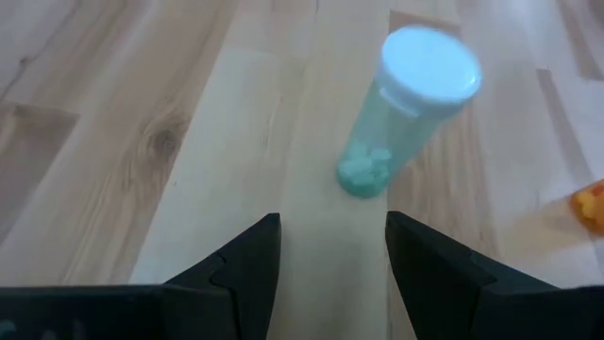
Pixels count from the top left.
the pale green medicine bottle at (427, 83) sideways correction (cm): 1.9 right
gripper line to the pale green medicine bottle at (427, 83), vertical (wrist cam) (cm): 5.1 up
